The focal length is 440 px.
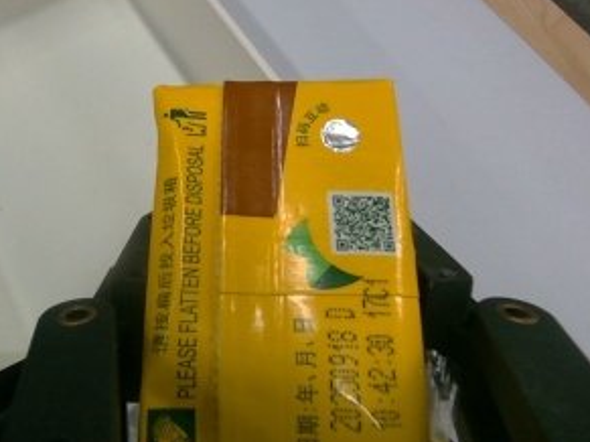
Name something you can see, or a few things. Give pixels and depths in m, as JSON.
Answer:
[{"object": "carton", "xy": [288, 288], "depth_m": 0.073}]

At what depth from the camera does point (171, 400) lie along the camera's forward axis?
0.068 m

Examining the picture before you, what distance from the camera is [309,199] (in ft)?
0.255

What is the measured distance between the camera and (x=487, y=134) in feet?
1.055

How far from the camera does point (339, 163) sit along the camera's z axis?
8.0 cm

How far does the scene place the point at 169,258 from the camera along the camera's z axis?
0.248 feet

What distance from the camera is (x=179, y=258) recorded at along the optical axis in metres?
0.076

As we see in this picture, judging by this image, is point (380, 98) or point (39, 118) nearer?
point (380, 98)

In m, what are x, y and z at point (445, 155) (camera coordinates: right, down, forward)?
(0.101, -0.045, 0.314)

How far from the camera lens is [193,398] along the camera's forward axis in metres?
0.068

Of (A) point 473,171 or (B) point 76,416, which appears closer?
(B) point 76,416

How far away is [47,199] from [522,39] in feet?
1.198

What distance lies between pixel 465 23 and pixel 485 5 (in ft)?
0.087

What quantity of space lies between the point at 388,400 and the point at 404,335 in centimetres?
1.0

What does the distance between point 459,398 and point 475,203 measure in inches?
9.59

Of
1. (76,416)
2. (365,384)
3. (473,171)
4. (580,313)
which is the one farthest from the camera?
(473,171)

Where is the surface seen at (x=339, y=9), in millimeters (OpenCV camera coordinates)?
(34, -167, 354)

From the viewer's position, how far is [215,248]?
0.075 m
